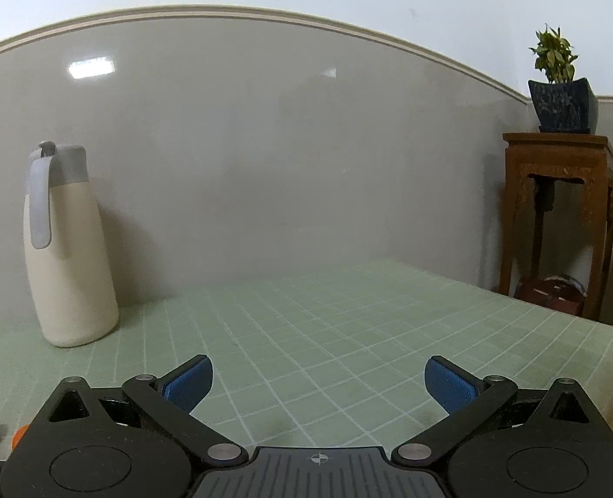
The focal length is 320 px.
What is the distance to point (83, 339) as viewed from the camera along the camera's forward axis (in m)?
0.340

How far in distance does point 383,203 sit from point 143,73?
0.557 meters

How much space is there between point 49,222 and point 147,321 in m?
0.205

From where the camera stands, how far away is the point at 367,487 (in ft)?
0.144

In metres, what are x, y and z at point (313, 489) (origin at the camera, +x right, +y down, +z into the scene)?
(0.001, 0.040, 0.044)

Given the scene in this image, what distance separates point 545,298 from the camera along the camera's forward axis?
0.747 meters

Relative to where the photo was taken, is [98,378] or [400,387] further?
[98,378]

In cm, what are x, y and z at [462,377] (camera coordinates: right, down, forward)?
(5.2, 4.2, 9.4)

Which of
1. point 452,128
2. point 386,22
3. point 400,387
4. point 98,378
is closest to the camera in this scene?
point 400,387

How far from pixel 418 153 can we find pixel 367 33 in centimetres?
31.8

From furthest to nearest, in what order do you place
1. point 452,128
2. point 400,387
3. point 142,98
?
point 452,128, point 142,98, point 400,387

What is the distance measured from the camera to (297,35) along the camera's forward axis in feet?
1.849

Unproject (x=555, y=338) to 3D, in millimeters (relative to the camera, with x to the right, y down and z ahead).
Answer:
(292, 98, 288)

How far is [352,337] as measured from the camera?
351mm

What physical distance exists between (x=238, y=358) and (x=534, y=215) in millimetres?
1048

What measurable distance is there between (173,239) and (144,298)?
0.115m

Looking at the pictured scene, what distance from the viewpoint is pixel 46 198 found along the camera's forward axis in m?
0.272

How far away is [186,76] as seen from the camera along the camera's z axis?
0.491 metres

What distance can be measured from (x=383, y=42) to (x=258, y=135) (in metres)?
0.400

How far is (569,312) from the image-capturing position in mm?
661

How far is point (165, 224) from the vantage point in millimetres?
513

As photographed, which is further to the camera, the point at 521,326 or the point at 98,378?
the point at 521,326
